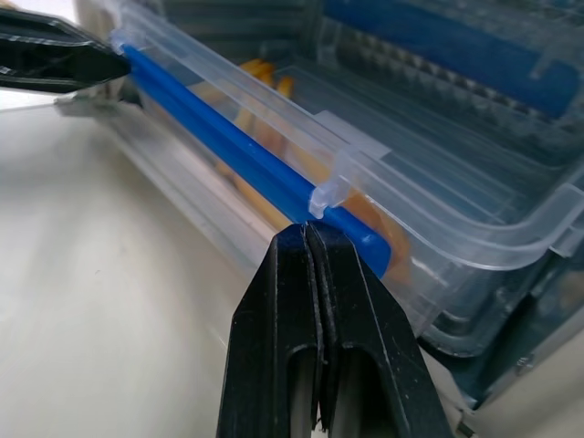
<question>camera to the spot at pixel (574,370) longer than camera to the blue clip at (219,146)?</question>
<answer>no</answer>
<question>Please tell me the depth of the spot at pixel (70,32) as seen from the camera. Reply in plain English.</question>
<answer>It's roughly 6.0 in from the lens.</answer>
<question>Is the spot at pixel (480,401) at less than 2.5 in from the camera?</question>
<answer>no</answer>
<question>What depth would a depth sensor at the camera report for the spot at pixel (486,391)? Reply in plain English.</question>
<answer>It's about 4.2 in away.</answer>
<question>What is the depth value of the spot at pixel (313,68)? Reply in plain English.</question>
<answer>Roughly 12.8 in from the viewpoint.</answer>
<question>Length of the straight line joining the blue clip at (219,146) and the spot at pixel (574,370)? Reply in plain English.</question>
<answer>My estimate is 4.9 in.</answer>
